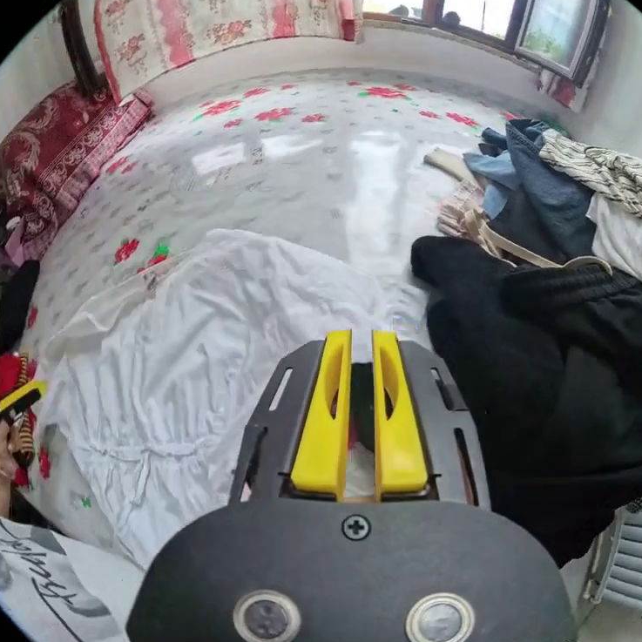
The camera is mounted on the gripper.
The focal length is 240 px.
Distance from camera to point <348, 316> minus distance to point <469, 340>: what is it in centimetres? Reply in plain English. Measured from the camera, point <348, 316> sits behind point <469, 340> by 13.4 centimetres.
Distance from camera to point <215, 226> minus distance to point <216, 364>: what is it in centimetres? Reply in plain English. Measured from the camera, point <215, 226> sits behind point <216, 364> by 14.6 centimetres.
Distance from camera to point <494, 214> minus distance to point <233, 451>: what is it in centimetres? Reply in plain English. Measured from the camera, point <494, 214> sits behind point <233, 451> by 13.4 centimetres.
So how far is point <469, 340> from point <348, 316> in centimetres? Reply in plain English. The real-world distance between point <469, 340> and point <348, 316> is approximately 19.8 centimetres.
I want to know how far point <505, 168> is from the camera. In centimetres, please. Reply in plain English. Looking through the camera, point <505, 168> is about 45.4 centimetres away.
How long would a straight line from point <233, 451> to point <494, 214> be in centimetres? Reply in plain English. Going straight from point <233, 451> to point <494, 214> covers 72.8 centimetres.
